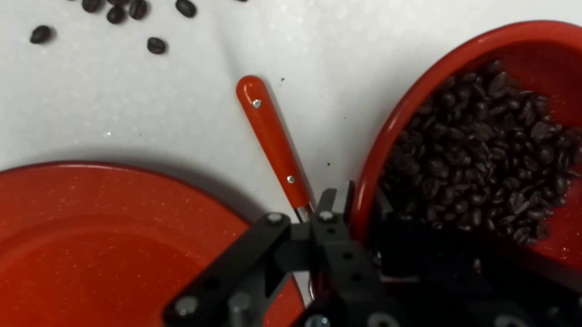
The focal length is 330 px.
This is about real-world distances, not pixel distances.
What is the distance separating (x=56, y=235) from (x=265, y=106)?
5.74 inches

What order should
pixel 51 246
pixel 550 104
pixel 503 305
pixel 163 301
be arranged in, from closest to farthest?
1. pixel 503 305
2. pixel 550 104
3. pixel 51 246
4. pixel 163 301

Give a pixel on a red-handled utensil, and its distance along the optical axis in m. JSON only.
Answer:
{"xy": [275, 141], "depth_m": 0.198}

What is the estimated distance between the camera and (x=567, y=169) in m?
0.183

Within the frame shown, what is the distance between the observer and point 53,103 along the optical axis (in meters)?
0.187

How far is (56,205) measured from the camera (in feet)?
0.602

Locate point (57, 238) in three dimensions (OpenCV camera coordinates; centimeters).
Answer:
(-13.9, 4.5, 20.0)

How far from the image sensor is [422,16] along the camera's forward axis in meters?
0.204

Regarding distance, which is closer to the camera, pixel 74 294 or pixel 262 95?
pixel 262 95

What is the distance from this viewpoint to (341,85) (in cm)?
20.7

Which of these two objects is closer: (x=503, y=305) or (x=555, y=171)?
(x=503, y=305)

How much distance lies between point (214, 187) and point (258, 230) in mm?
100

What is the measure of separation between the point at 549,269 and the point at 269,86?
0.157 m

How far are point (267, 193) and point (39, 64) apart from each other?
146mm

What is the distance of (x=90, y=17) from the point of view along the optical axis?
18.0cm

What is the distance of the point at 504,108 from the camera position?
0.180 meters

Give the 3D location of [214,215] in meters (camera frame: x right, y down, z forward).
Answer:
(-0.043, 0.029, 0.191)

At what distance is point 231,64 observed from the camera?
0.642 ft
